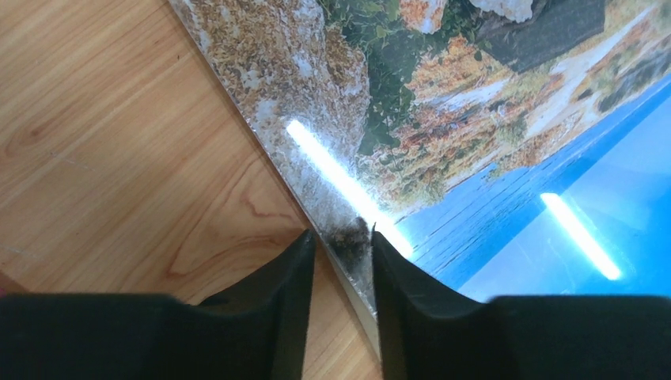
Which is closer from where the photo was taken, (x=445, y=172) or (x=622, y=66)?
(x=445, y=172)

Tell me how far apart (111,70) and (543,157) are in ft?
0.686

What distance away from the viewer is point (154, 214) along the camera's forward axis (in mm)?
130

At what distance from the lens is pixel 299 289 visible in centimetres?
9.4

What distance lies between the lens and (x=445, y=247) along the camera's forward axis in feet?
0.563

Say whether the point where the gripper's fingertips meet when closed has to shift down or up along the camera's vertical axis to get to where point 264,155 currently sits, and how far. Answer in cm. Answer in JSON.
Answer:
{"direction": "up", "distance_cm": 3.4}

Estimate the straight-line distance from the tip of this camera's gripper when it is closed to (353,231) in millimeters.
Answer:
8

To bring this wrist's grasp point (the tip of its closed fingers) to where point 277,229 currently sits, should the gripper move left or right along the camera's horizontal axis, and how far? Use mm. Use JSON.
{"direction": "left", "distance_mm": 27}

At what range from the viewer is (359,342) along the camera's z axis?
161 millimetres

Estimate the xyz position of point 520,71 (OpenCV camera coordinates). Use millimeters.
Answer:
(96, -65, 182)

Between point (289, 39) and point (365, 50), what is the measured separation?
1.35 inches

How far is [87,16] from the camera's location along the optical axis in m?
0.118

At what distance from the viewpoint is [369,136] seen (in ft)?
0.505

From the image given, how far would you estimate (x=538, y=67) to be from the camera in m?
0.186

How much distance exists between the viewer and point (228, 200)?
0.139m

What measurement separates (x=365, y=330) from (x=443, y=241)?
58 millimetres

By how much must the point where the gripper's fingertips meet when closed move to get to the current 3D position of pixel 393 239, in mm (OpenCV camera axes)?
(25, 3, 12)

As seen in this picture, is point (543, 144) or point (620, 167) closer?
point (543, 144)

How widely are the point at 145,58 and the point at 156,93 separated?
0.013 meters

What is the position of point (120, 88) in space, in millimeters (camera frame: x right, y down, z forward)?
(-80, -38, 123)

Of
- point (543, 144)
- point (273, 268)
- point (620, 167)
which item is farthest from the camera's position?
point (620, 167)

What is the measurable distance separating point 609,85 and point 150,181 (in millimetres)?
254

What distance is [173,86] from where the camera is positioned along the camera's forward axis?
12.9 cm

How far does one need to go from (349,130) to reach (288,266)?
0.073m

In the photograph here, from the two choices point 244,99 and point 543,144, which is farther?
point 543,144

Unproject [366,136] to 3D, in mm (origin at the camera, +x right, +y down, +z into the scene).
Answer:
(11, -26, 153)

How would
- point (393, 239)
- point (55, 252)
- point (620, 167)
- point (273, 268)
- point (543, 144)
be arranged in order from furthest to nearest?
point (620, 167)
point (543, 144)
point (393, 239)
point (55, 252)
point (273, 268)
